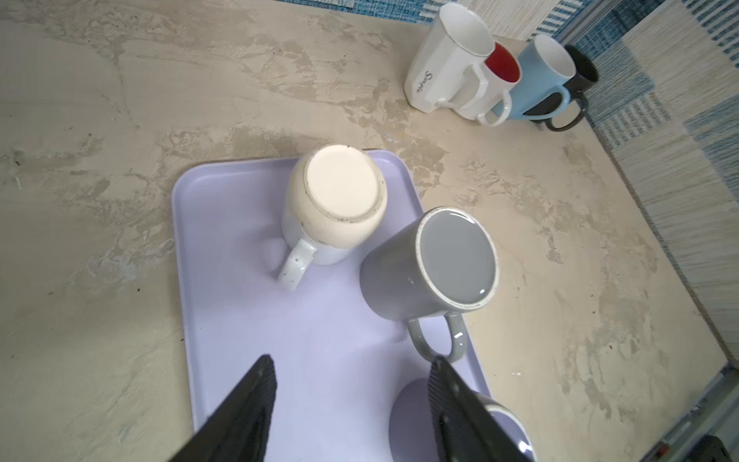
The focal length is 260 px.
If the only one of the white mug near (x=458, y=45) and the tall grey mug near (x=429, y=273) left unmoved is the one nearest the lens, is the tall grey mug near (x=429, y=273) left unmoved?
Yes.
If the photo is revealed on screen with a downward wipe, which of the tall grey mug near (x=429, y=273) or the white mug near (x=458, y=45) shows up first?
The white mug.
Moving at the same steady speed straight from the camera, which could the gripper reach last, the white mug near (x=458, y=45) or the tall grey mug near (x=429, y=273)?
The white mug.
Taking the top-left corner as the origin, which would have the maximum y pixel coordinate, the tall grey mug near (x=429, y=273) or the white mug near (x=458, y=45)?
The tall grey mug.
